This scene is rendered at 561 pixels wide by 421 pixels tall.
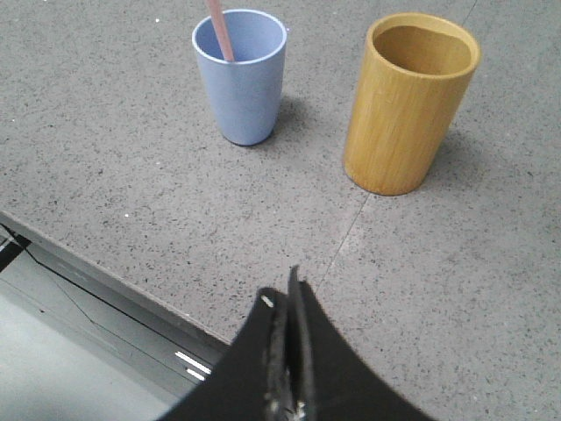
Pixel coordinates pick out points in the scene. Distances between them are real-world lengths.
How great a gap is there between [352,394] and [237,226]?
0.312 m

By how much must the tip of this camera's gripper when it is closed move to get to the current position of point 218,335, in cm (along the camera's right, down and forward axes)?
(-4.6, 6.7, 20.1)

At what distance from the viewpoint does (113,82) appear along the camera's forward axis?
1.603 feet

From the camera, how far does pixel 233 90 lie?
0.361 metres

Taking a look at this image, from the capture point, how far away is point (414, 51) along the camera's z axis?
35.6 centimetres

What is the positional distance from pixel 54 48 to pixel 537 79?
0.569 metres

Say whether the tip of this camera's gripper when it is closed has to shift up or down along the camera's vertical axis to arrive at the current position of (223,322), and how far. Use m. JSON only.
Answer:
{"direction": "down", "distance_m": 0.059}

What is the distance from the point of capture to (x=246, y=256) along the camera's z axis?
1.172ft

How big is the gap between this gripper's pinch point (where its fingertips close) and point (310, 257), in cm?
24.3

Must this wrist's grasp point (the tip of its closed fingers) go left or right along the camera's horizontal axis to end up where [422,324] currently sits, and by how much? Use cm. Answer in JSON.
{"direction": "right", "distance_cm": 10.5}

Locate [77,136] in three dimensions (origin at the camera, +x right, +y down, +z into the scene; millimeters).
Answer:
(-202, -64, 438)

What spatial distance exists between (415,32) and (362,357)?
253mm

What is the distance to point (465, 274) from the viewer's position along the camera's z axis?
35.0 centimetres

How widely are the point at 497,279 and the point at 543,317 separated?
0.040 m

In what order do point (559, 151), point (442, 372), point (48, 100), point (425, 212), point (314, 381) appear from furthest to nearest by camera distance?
point (48, 100) > point (559, 151) > point (425, 212) > point (442, 372) > point (314, 381)

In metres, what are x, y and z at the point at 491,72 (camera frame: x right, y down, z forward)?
(0.248, -0.149, 0.506)

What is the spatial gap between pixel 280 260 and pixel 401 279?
98mm

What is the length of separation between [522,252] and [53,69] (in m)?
0.520

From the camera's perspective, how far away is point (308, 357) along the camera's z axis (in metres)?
0.079

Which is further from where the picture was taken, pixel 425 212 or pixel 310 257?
pixel 425 212

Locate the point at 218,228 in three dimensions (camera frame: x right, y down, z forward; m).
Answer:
(-0.051, 0.024, 0.373)

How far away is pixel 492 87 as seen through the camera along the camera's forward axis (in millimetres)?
490

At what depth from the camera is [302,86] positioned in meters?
0.488

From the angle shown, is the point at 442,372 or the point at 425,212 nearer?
the point at 442,372

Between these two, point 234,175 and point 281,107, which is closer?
point 234,175

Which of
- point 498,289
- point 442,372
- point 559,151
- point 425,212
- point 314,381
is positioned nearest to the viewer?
point 314,381

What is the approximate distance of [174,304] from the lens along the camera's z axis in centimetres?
33.1
